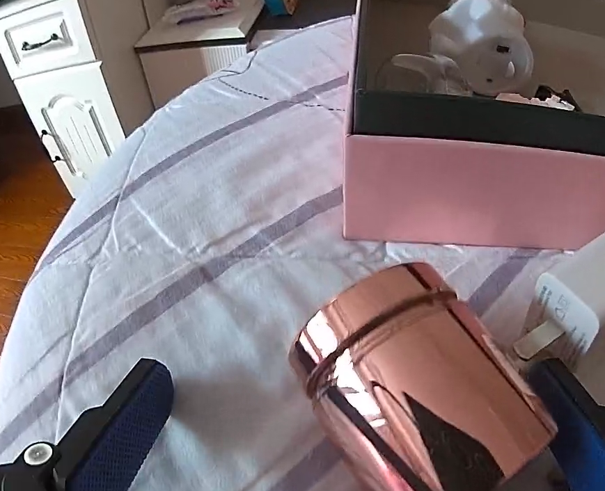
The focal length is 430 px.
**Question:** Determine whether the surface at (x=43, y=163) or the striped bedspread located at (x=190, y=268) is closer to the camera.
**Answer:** The striped bedspread located at (x=190, y=268)

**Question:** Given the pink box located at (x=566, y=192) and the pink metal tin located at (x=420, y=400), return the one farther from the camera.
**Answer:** The pink box

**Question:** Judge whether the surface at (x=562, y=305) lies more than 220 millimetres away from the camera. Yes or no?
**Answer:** No

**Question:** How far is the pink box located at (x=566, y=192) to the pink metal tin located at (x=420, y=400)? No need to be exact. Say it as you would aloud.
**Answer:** Ninety millimetres

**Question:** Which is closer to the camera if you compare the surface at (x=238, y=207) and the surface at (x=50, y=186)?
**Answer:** The surface at (x=238, y=207)

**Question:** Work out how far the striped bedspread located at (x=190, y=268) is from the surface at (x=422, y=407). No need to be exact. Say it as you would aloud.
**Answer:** Ninety-five millimetres

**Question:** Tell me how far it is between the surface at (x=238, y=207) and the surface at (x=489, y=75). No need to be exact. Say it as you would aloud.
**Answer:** One hundred thirty-eight millimetres

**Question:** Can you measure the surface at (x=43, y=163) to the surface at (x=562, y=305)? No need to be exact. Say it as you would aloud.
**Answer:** One thousand six hundred seventy-nine millimetres

